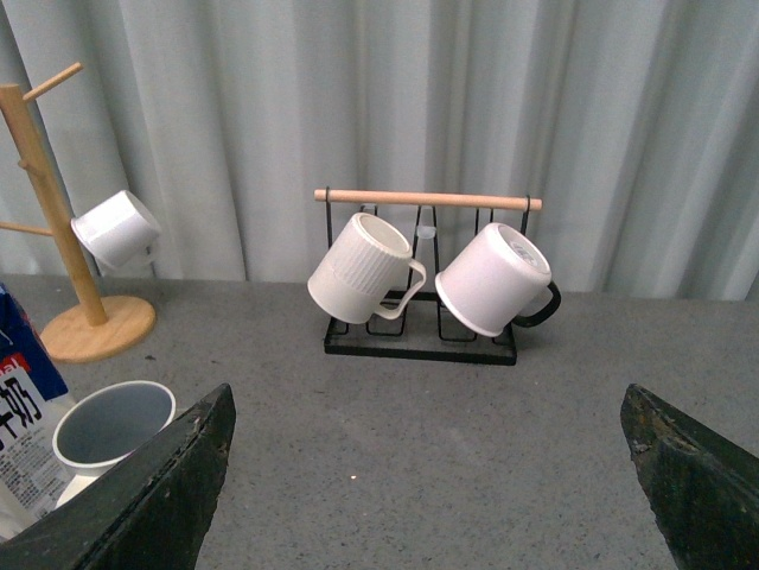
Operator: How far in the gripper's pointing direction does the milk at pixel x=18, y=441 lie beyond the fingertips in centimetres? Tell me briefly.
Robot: About 14.3 centimetres, forward only.
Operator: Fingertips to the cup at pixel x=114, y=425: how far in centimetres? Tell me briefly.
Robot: Looks like 35.4 centimetres.
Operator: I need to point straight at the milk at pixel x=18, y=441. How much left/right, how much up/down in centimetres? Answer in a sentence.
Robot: It needs 25.0 centimetres to the left and 17.3 centimetres down.
